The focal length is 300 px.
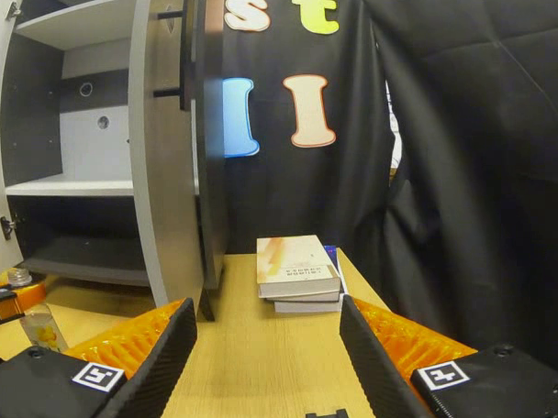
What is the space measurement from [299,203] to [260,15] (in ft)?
2.70

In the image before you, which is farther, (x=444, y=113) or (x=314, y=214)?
(x=314, y=214)

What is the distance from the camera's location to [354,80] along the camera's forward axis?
3.205 ft

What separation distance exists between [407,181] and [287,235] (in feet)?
1.61

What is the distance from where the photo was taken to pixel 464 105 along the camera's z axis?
2.061 feet

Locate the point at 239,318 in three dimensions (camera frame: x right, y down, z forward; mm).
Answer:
(-82, 275, 598)

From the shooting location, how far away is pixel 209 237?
514 mm

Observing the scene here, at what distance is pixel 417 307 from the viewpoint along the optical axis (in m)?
0.85

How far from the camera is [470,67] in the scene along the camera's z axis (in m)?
0.56

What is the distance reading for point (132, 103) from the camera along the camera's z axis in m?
0.22

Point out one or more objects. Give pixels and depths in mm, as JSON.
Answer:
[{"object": "light wooden desk", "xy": [266, 373], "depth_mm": 438}]

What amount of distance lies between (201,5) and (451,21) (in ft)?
2.30

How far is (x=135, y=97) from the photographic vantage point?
0.725 ft

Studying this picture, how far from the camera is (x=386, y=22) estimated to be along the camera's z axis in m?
0.83

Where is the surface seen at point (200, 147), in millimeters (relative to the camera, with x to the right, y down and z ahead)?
(-129, -114, 460)

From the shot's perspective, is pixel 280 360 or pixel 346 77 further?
pixel 346 77

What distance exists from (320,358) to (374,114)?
0.92m
